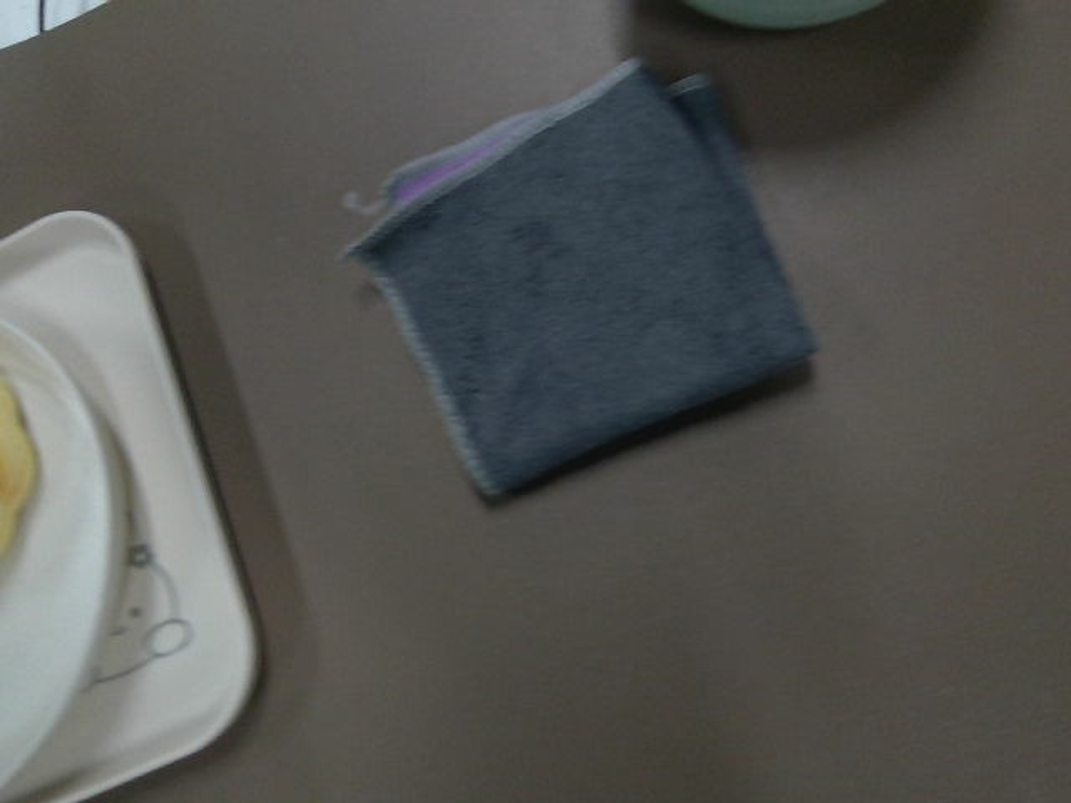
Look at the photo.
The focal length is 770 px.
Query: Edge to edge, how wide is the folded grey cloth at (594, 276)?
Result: 13.2 cm
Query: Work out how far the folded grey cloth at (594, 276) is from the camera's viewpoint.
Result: 27.8 cm
